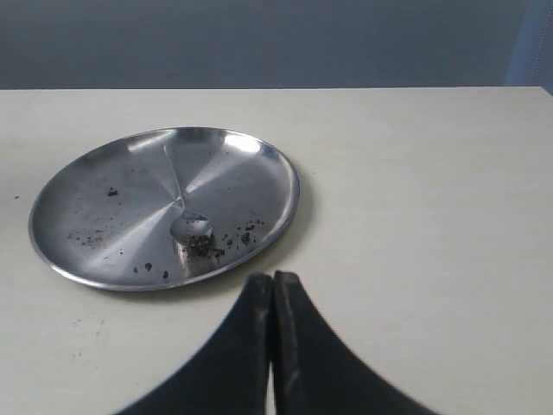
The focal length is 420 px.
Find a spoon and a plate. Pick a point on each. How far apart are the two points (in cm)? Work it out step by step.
Spoon: at (186, 213), depth ≈ 40.5 cm
Plate: at (251, 173), depth ≈ 45.7 cm
Offset in the image plane ≈ 7.2 cm
Depth offset = 45.7 − 40.5 = 5.2 cm
Total distance = √(offset in the image plane² + depth offset²) = √(7.2² + 5.2²) = 8.9 cm
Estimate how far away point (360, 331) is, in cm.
30.4
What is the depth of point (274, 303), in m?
0.10
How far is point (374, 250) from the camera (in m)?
0.37
